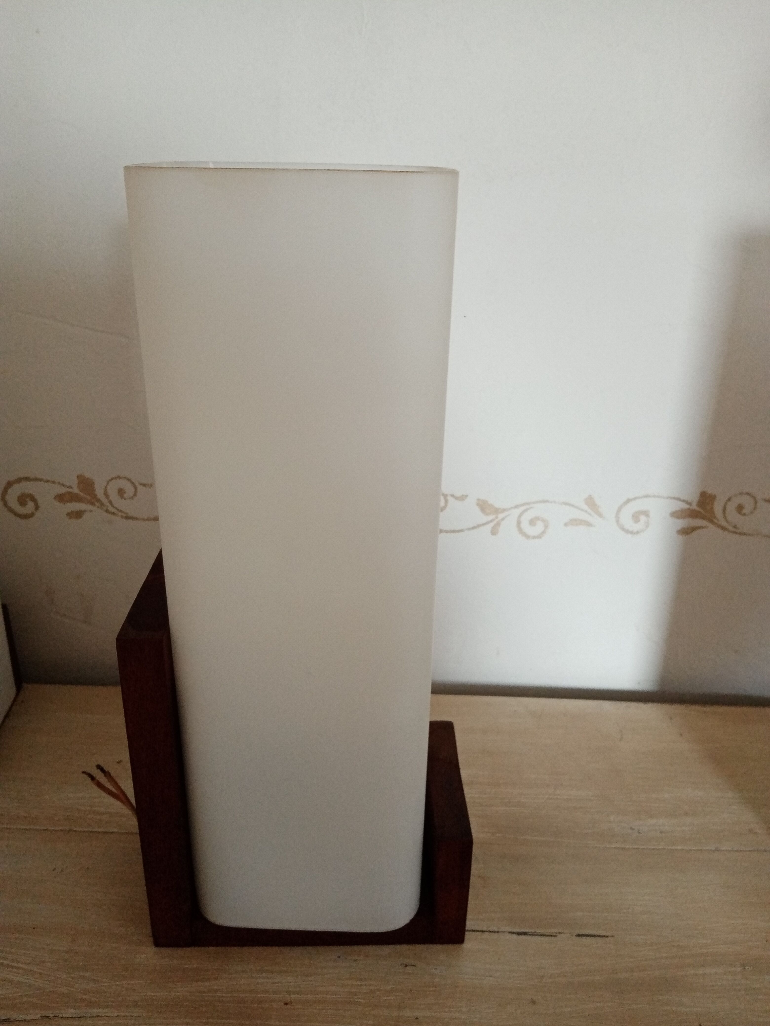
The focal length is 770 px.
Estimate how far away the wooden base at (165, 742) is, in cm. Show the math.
Edge pixels: (160, 551), (160, 946)
True size ≈ 20.8 cm
Size in pixels = 946 - 551 = 395 px
Depth = focal length * true size / size in pixels = 770 * 20.8 / 395 = 40.5 cm
